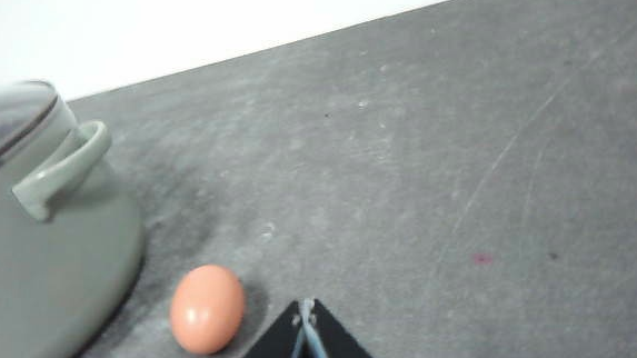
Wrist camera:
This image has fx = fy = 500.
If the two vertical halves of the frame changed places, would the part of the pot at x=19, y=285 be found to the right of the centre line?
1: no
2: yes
2
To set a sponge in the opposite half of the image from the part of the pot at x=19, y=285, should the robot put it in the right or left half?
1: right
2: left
1
